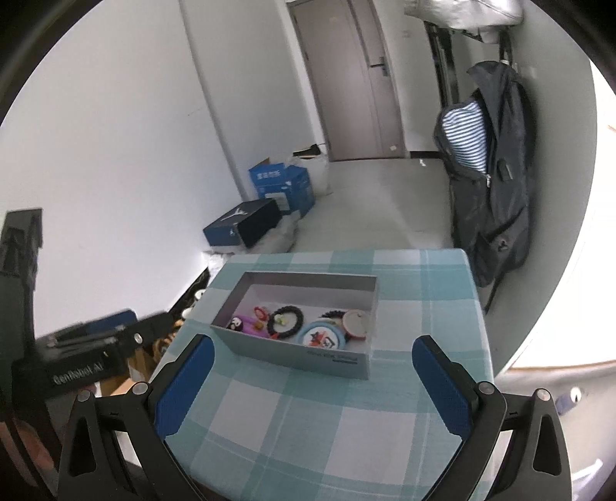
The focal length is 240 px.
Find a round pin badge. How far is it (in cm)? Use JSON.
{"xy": [317, 334], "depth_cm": 26.8}
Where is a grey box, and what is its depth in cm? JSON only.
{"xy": [315, 293], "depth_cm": 30.2}
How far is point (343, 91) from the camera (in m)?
1.869
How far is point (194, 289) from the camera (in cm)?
106.4
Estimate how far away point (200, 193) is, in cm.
107.8
